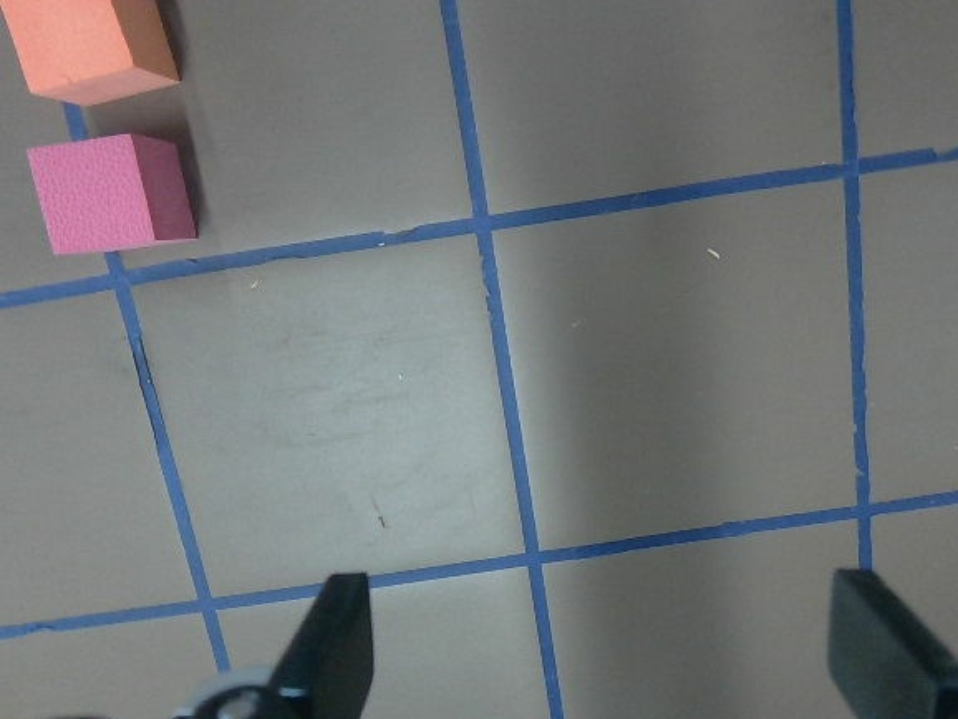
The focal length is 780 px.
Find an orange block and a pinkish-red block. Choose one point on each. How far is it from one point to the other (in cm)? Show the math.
Orange block: at (87, 50), depth ≈ 41.9 cm
Pinkish-red block: at (111, 194), depth ≈ 43.6 cm
Offset in the image plane ≈ 7.4 cm
Depth offset = 43.6 − 41.9 = 1.7 cm
Total distance = √(offset in the image plane² + depth offset²) = √(7.4² + 1.7²) = 7.6 cm
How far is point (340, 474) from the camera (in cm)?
54.2
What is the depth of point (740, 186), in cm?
49.9
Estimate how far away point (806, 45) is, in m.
0.479
